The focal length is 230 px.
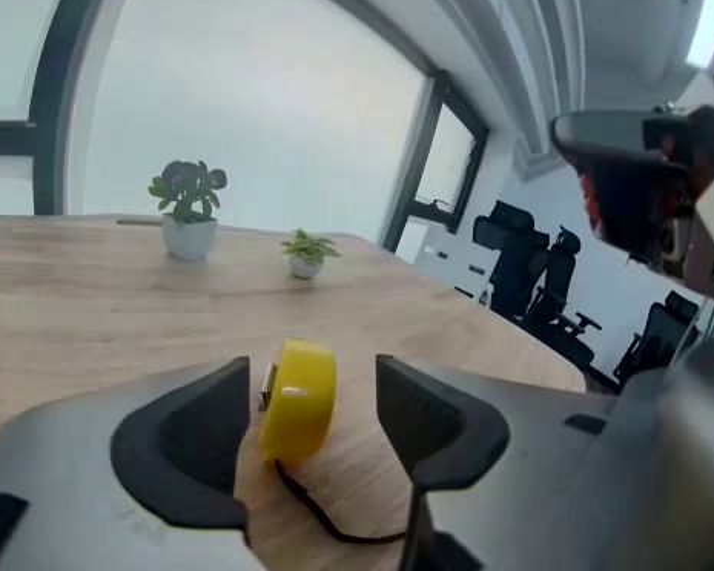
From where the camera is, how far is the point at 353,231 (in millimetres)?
1352

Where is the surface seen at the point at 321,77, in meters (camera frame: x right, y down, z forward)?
(-0.116, -0.884, 0.743)

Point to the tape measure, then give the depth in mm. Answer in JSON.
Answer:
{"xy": [300, 399], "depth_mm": 114}

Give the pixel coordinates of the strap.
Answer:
[332,519]

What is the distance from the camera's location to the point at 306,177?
0.965 metres

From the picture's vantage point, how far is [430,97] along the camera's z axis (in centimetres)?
112.6

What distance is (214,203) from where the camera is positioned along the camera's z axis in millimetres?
305

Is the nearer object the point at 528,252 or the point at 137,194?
the point at 137,194

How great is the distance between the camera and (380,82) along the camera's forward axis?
0.935 metres

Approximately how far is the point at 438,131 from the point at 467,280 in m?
1.049

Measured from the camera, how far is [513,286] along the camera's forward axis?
5.136 feet

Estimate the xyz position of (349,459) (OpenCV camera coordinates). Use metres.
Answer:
(-0.001, 0.135, 0.162)

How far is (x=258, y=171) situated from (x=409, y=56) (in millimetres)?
1087

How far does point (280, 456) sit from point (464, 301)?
55.4 centimetres

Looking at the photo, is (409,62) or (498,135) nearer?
(409,62)

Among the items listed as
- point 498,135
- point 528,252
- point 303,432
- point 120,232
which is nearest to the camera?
point 303,432

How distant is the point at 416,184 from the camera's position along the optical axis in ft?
4.572

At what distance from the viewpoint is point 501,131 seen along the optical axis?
1659 mm

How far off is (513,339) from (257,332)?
1.620ft
